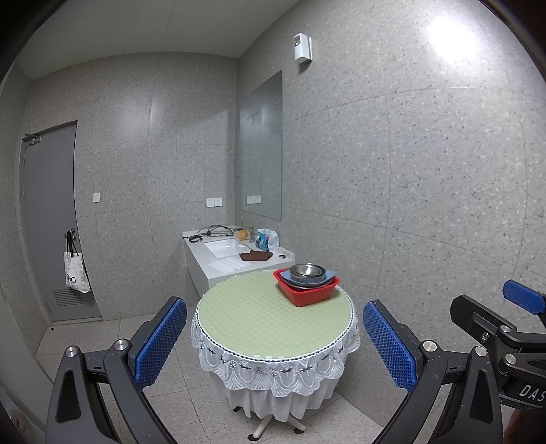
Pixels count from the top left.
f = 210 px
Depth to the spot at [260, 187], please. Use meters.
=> Roughly 1.743 m
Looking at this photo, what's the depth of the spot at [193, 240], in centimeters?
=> Roughly 189.0 cm
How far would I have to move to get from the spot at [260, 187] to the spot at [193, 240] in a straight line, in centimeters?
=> Roughly 79.6 cm
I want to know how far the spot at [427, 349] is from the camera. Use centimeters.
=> Roughly 6.4 cm
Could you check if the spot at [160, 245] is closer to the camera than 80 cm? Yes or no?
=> No
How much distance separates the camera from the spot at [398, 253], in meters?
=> Roughly 0.775 m
